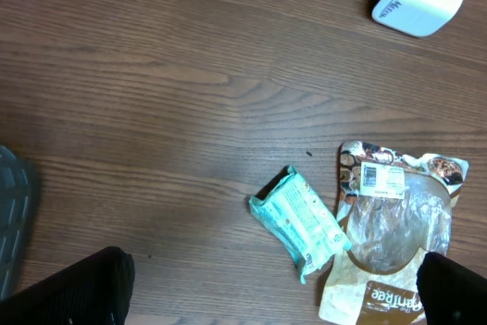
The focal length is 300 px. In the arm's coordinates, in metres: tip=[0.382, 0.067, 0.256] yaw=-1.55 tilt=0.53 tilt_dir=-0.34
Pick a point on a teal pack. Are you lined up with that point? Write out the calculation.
Teal pack: pixel (292, 212)
Going straight down, the gripper lands at: (227, 195)
Gap right in the picture: about 0.071 m
Gap up in the picture: about -0.016 m
Picture right, in the arm's axes = (cos(yaw), sin(yaw)) = (cos(-1.55), sin(-1.55)) = (0.021, -1.000)
Picture up, in the arm's axes = (-sin(yaw), cos(yaw)) = (1.000, 0.021)
Move = gap right * picture right + gap up * picture up = 0.071 * (0.021, -1.000) + (-0.016) * (1.000, 0.021) = (-0.015, -0.071) m
Goal = tip + move = (0.382, 0.067) + (-0.015, -0.071) = (0.367, -0.004) m
Length of the move = sqrt((-0.015)^2 + (-0.071)^2) = 0.073 m
Lined up (within 0.02 m)? 0.073 >= 0.02, so no
